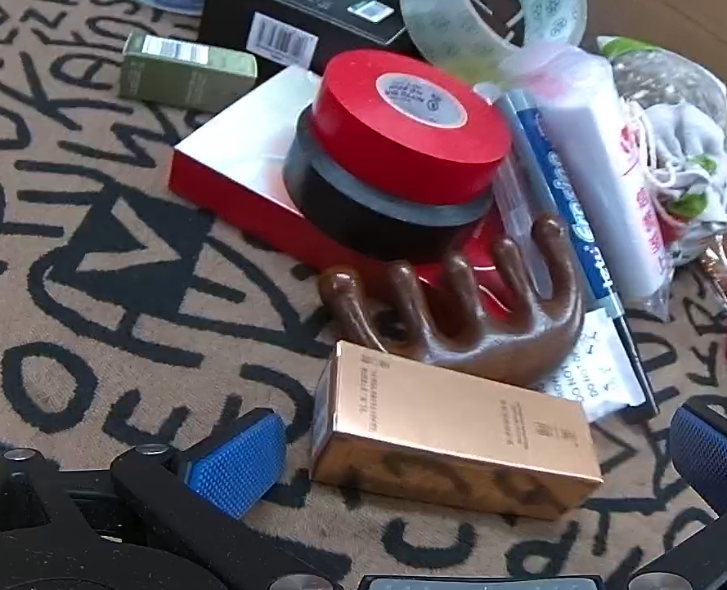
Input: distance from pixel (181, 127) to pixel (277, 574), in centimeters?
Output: Roughly 22.0 centimeters.
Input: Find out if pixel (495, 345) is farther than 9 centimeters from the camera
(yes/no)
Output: Yes.
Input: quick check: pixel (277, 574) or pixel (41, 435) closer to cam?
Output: Pixel (277, 574).
